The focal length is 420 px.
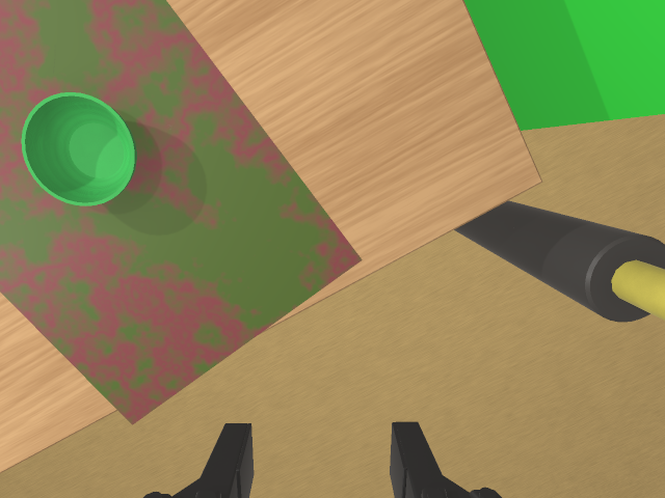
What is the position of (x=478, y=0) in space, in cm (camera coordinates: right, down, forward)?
(23.0, -39.2, 65.3)

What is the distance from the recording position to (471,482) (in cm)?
150.5

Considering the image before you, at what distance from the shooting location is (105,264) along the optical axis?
41.1cm

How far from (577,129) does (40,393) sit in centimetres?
140.1

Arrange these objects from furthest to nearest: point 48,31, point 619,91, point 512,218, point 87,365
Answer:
point 512,218, point 619,91, point 87,365, point 48,31

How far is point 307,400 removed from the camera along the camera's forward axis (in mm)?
1415

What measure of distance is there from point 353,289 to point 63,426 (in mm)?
952

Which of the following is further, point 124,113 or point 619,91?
point 619,91

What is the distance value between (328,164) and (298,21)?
127mm

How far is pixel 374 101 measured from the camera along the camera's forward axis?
382mm

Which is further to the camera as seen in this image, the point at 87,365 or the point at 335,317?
the point at 335,317

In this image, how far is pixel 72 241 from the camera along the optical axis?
1.328 feet

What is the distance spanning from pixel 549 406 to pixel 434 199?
136.1 centimetres

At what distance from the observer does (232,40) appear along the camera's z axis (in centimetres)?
36.8

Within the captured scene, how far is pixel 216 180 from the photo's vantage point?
0.395 metres

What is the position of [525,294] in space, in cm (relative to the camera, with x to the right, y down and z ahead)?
(62.5, 14.7, 134.6)

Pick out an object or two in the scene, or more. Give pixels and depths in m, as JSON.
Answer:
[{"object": "bowl", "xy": [78, 148], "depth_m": 0.382}]

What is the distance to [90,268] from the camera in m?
0.411
